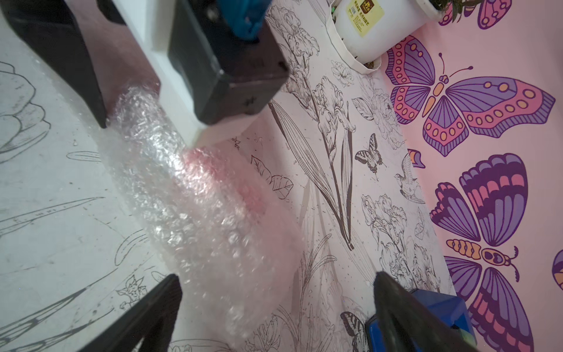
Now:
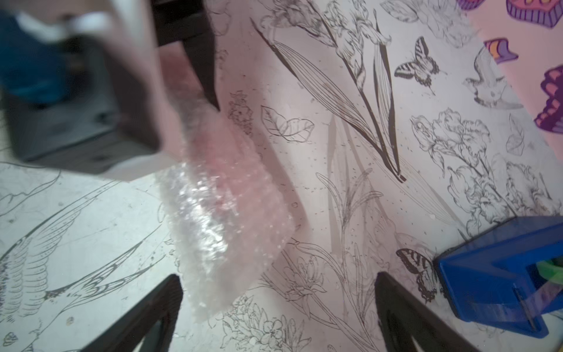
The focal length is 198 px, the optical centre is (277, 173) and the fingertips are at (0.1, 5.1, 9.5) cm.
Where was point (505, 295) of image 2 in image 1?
out of view
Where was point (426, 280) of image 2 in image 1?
[359, 343]
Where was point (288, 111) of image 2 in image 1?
[273, 167]
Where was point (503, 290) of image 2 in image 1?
out of view
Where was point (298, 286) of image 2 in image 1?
[256, 349]
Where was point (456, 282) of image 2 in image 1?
[381, 346]
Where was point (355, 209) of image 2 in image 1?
[315, 270]
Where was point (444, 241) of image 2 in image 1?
[374, 307]
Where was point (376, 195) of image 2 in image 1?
[332, 259]
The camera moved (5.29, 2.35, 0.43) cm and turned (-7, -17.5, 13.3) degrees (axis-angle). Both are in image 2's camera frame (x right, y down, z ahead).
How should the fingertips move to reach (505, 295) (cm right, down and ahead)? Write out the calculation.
Match in image 1: out of view, so can't triangulate
Depth by eye ≈ 16.8 cm
Right of the camera ≈ 19.5 cm
Down from the camera ≈ 9.7 cm
From the fingertips = (right, down, depth) - fingertips = (19.5, 9.7, 16.8) - (0.1, 5.1, 9.5) = (19.4, 4.6, 7.3) cm
Between the fingers? no
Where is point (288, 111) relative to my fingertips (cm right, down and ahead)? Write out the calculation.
Match in image 1: (273, 167)
Lens distortion: small
With the camera's turn undone = (273, 167) rotated by (7, 17.5, -13.3) degrees = (331, 136)
Parallax in x = 331 - 288 = 43 px
Pixels from centre = 331 - 277 = 54 px
Depth = (focal length * move right - pixels from centre * move ahead) / parallax = (198 * 5.29 - 54 * 0.43) / 43 = (1047.42 - 23.22) / 43 = 1024.2 / 43 = 23.8 cm
Right of the camera ≈ 1.3 cm
Down from the camera ≈ -6.8 cm
From the fingertips = (right, down, depth) - fingertips = (1.3, -6.8, 23.8) - (0.1, 5.1, 9.5) = (1.2, -11.9, 14.3) cm
Between the fingers? no
